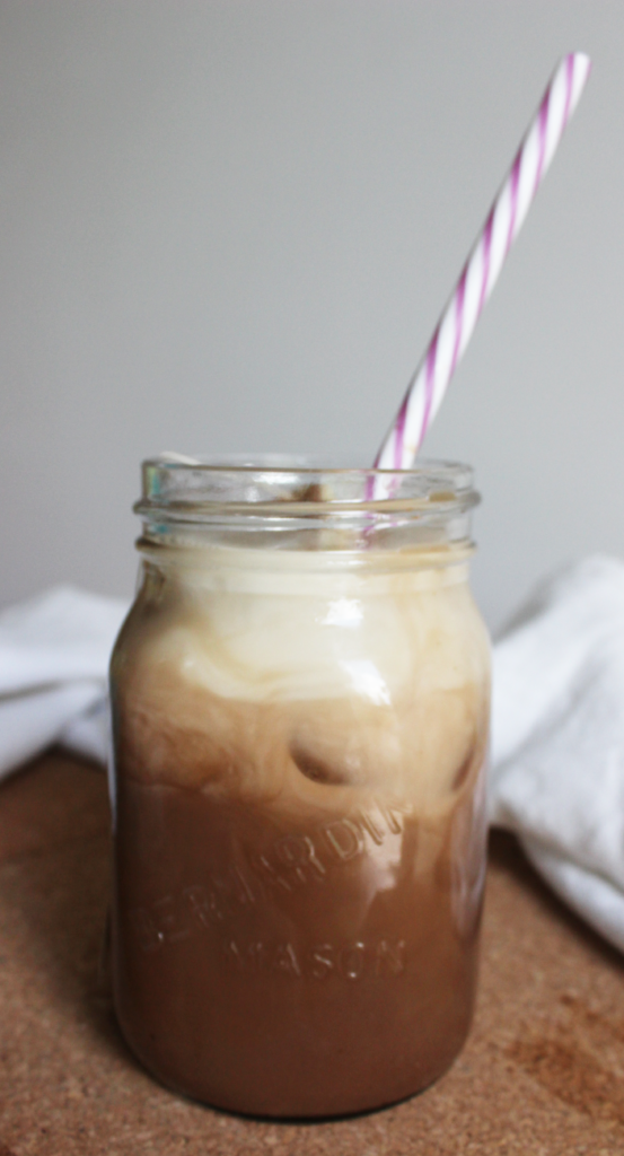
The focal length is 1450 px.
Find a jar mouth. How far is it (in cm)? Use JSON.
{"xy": [300, 487], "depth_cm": 29.7}
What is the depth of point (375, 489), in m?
0.297
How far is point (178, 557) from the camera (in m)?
0.307
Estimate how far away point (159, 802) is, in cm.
30.7
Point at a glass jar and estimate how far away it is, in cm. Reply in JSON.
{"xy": [300, 782], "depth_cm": 29.7}
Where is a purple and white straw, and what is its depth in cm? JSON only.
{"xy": [480, 271], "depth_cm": 30.4}
